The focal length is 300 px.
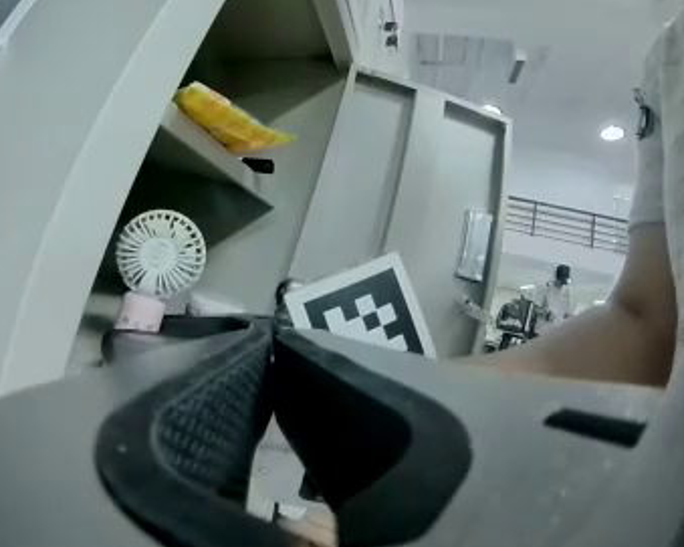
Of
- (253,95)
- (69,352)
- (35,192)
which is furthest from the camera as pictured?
(253,95)

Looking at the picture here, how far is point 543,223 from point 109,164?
261.53 inches

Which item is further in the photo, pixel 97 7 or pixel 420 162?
pixel 420 162

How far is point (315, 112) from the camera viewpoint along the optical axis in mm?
390

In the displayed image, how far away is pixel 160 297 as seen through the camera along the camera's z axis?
0.18 metres

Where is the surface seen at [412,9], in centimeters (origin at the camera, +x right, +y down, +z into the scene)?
(56.2, -166.8, 153.6)

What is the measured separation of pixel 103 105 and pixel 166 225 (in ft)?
0.34

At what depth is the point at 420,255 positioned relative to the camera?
1.296ft

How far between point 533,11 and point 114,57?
2.37m

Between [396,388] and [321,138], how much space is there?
1.220 feet

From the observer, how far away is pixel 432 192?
1.307 feet

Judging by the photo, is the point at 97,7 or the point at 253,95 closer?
the point at 97,7

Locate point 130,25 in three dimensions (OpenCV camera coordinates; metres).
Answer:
(-0.096, -0.112, 0.087)

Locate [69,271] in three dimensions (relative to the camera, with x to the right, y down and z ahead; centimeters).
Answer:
(-11.1, 0.6, 9.8)

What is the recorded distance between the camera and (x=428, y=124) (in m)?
0.38

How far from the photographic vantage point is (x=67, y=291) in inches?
3.92

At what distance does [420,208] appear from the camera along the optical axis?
0.39 metres

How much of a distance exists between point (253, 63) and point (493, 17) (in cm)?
200.2

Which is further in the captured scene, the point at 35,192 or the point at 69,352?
the point at 69,352

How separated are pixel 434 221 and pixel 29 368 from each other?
1.355 ft

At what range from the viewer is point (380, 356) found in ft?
0.32

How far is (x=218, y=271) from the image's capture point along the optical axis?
39.5 cm

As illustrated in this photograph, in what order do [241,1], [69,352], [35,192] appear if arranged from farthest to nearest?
[241,1], [69,352], [35,192]
